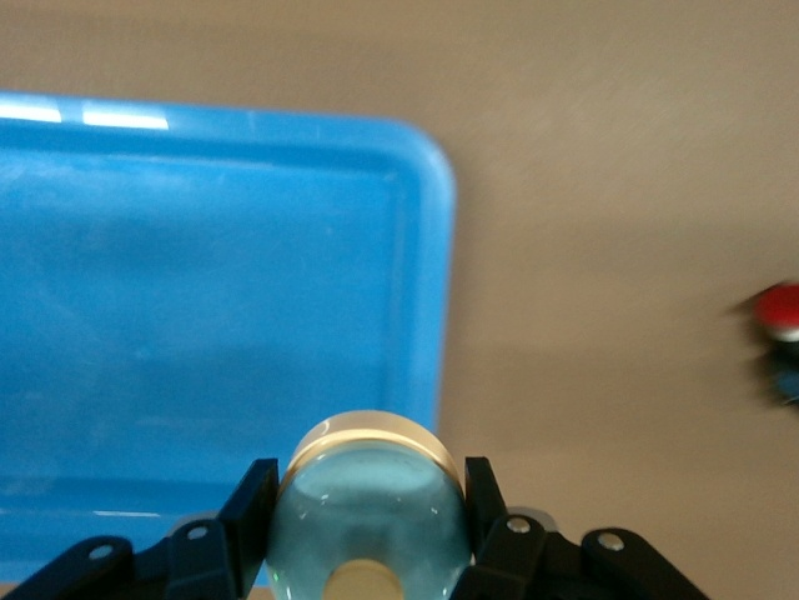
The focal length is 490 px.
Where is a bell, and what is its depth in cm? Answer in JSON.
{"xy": [370, 520], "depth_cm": 12.5}
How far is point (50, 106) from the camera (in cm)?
21.3
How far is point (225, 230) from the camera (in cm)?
25.9
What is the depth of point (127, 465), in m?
0.29
